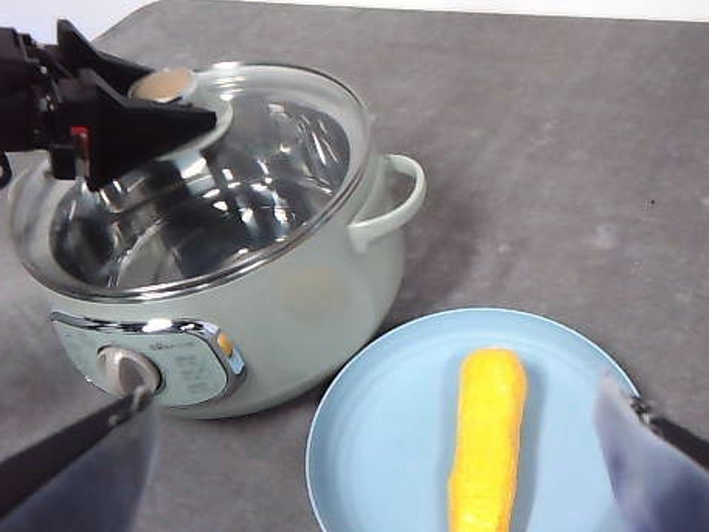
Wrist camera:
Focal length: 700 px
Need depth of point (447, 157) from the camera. approx. 633 mm
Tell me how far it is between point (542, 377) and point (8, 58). approx. 348 mm
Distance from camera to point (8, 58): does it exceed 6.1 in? yes
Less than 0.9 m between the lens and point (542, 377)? yes
